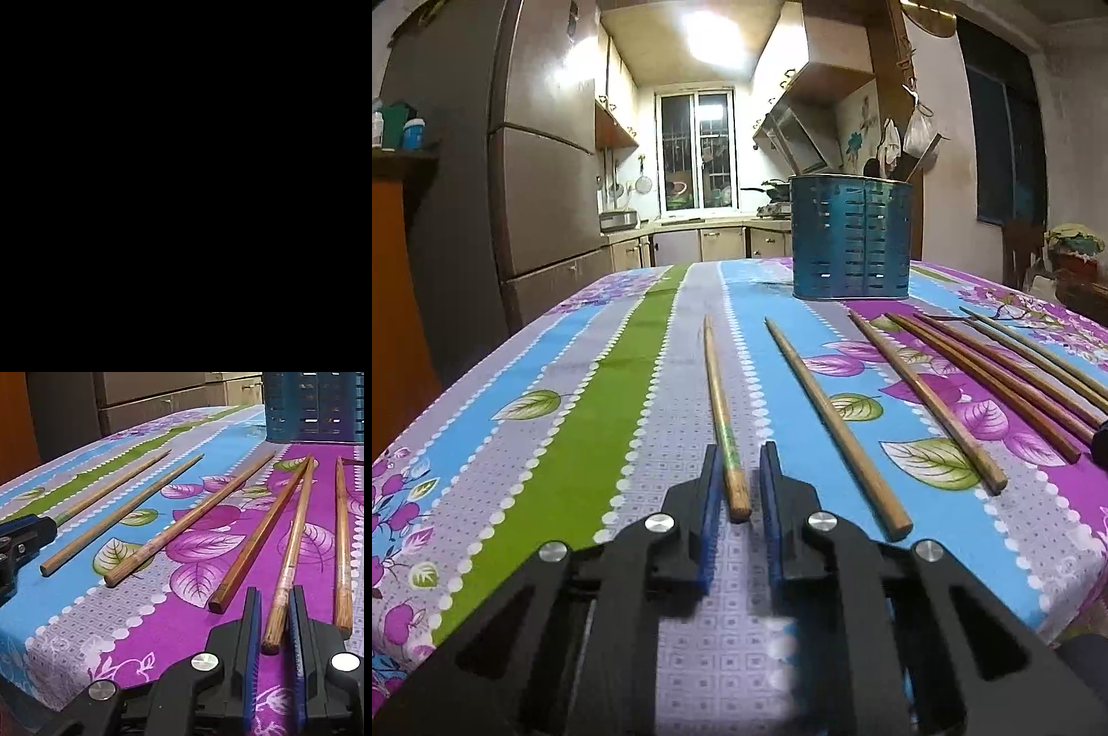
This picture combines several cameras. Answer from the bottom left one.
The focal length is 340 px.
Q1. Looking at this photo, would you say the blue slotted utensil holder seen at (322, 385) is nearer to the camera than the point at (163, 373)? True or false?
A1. True.

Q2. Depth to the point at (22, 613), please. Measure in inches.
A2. 6

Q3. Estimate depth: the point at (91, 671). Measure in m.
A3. 0.12

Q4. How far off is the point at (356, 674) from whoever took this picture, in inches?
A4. 3

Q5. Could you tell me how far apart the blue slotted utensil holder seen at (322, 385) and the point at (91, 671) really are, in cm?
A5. 36

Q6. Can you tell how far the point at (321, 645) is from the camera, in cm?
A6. 9

